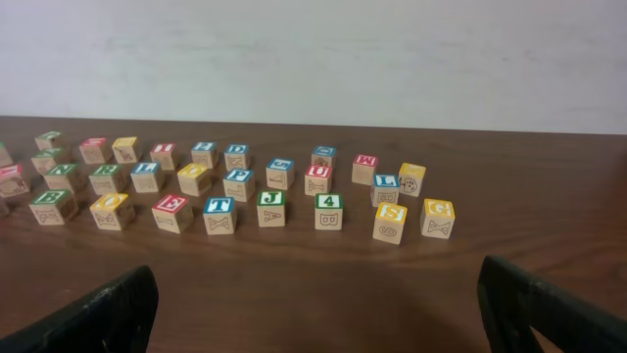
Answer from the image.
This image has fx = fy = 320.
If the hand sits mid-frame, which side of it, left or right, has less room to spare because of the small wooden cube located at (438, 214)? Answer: right
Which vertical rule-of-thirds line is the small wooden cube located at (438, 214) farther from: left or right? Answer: left
